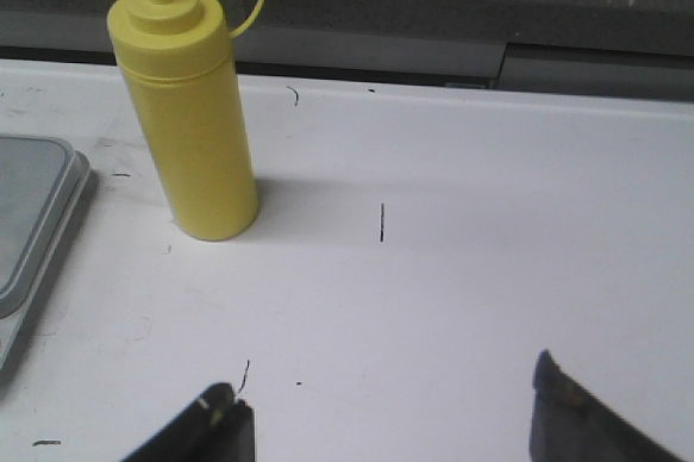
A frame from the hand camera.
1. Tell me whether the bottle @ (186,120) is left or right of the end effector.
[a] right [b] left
b
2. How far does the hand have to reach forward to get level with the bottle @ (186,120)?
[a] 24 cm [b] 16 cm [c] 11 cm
a
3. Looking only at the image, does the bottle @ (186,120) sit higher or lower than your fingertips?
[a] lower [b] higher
b
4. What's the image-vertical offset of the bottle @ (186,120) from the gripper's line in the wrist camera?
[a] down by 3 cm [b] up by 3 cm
b
